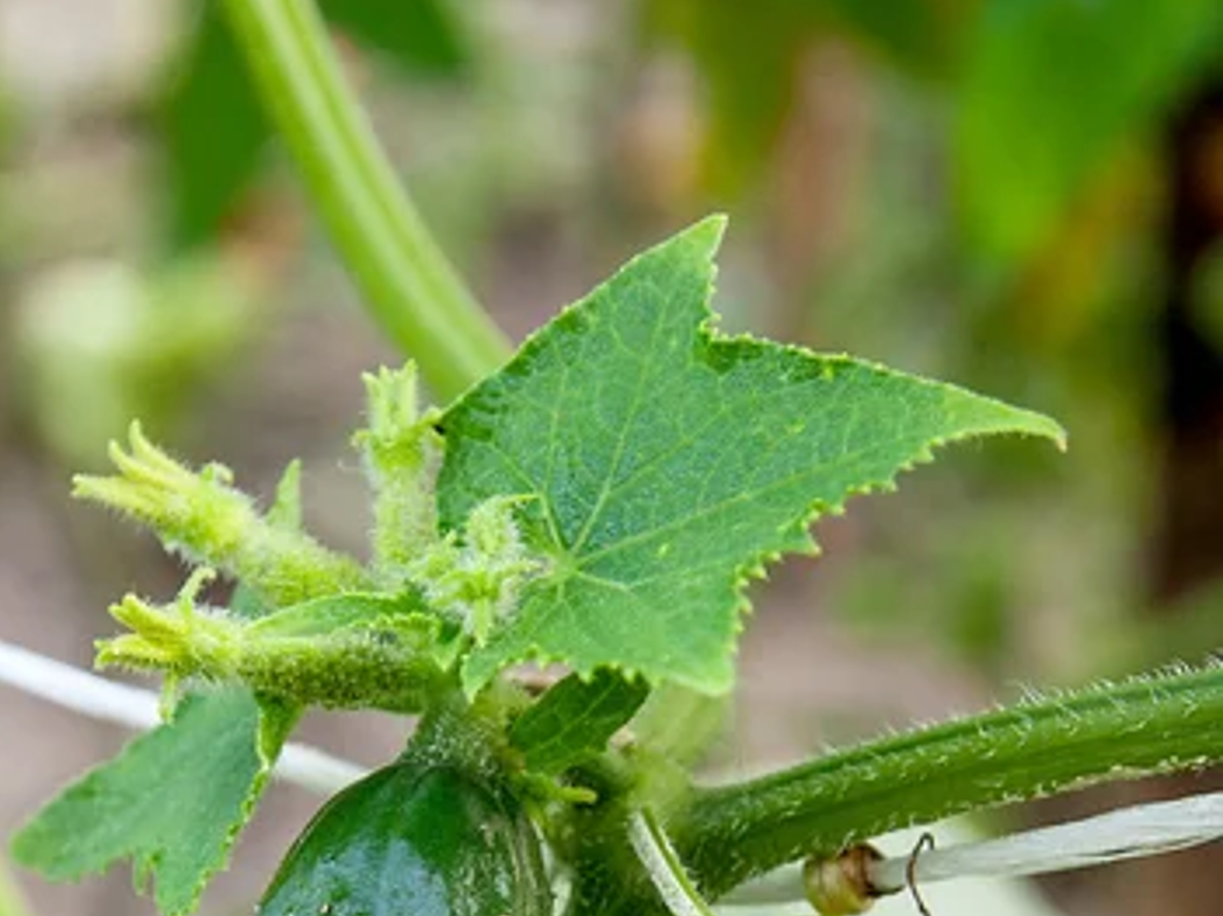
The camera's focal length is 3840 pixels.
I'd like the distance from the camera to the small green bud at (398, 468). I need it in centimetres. Approx. 37.8 centimetres.
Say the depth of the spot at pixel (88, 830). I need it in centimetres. Approx. 42.4 centimetres.
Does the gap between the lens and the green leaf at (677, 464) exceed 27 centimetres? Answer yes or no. Yes.
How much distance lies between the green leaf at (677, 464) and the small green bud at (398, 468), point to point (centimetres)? Approx. 3.1 centimetres.
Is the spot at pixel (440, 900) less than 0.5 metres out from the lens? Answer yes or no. Yes.
